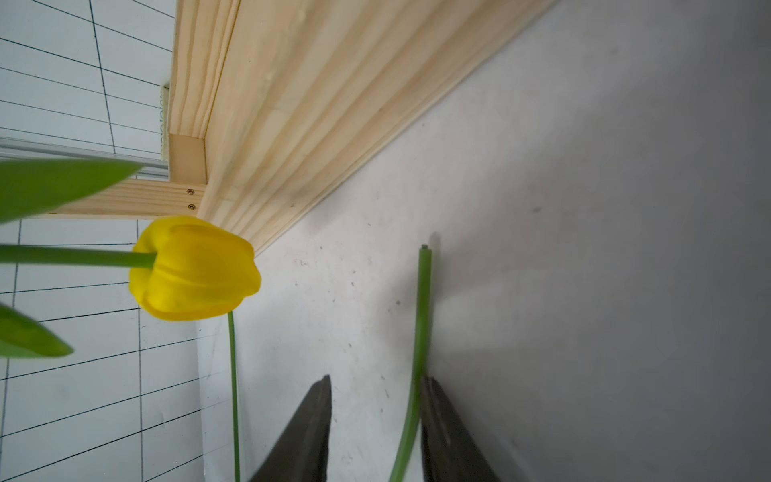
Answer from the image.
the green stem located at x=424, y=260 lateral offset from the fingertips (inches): 0.7 right
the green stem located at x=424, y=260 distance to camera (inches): 3.7
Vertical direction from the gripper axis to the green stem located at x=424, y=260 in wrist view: up
